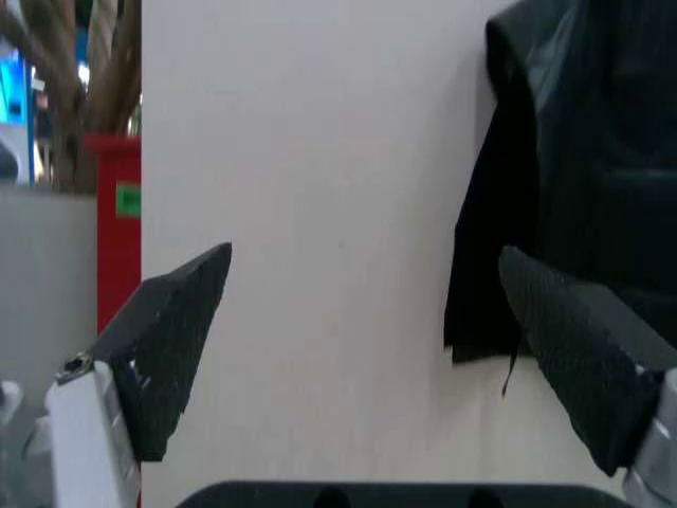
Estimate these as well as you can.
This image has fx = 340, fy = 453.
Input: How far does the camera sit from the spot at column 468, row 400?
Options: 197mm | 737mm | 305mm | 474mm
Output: 474mm
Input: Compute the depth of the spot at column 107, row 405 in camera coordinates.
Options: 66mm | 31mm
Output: 66mm
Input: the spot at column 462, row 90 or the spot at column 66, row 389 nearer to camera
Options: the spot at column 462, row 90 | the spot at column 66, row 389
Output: the spot at column 66, row 389
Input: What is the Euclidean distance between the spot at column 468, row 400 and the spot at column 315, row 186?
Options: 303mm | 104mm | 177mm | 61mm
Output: 303mm
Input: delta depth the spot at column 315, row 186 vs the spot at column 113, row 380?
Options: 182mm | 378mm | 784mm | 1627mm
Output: 378mm
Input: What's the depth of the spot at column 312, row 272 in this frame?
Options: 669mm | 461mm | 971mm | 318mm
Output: 461mm
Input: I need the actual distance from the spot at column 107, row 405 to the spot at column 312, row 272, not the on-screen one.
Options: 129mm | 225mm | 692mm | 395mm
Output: 395mm
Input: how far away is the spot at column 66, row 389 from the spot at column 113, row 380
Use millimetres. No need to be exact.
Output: 8mm.
